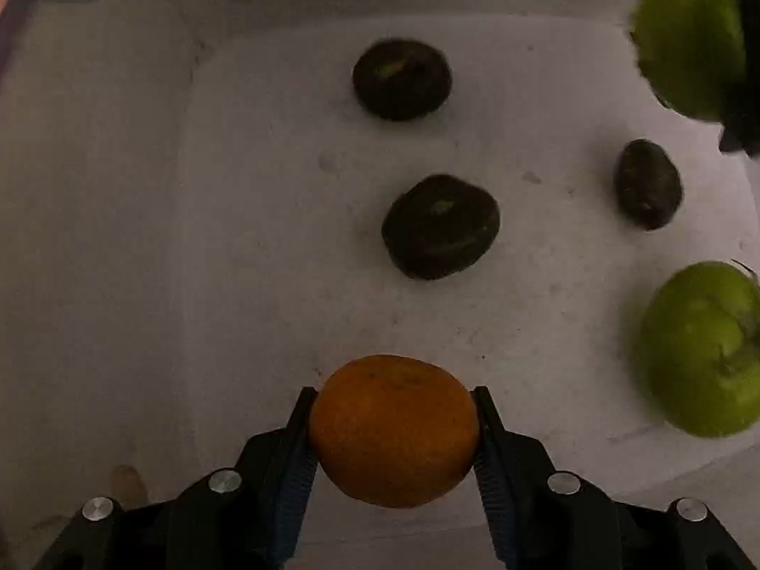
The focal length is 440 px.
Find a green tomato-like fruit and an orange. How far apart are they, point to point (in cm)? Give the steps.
Green tomato-like fruit: at (711, 361), depth ≈ 11.2 cm
Orange: at (393, 425), depth ≈ 9.4 cm
Offset across the image ≈ 10.2 cm
Depth offset = 11.2 - 9.4 = 1.8 cm
Straight-line distance = √(offset across the image² + depth offset²) = √(10.2² + 1.8²) = 10.4 cm
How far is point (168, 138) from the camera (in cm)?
17.2
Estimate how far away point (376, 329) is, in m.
0.168
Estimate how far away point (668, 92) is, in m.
0.101
